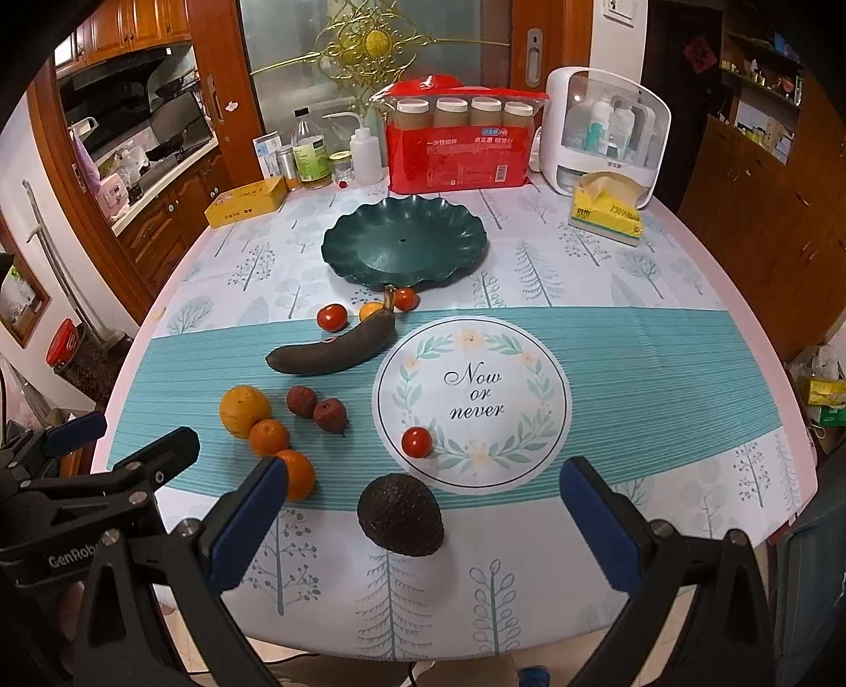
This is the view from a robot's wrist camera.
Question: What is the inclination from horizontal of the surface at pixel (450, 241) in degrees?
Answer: 9

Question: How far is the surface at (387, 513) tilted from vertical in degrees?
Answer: 80

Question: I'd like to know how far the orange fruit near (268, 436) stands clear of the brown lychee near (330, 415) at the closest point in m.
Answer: 0.03

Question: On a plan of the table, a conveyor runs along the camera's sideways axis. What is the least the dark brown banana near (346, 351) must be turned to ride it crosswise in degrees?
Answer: 65

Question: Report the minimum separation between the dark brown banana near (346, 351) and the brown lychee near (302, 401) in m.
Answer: 0.02

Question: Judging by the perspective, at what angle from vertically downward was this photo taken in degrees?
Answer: 38

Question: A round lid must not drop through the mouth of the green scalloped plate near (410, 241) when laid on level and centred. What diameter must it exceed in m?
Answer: 0.22

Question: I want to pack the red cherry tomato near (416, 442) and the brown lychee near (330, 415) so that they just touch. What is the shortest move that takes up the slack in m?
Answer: 0.06

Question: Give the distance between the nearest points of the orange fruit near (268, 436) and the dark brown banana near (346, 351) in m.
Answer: 0.06

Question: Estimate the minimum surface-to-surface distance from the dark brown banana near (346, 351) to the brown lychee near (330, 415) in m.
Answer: 0.04

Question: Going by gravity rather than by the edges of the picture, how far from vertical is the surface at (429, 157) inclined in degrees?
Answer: 10

